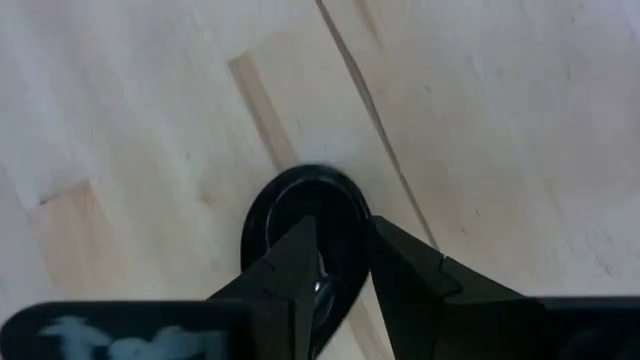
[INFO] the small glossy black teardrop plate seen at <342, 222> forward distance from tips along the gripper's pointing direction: 17mm.
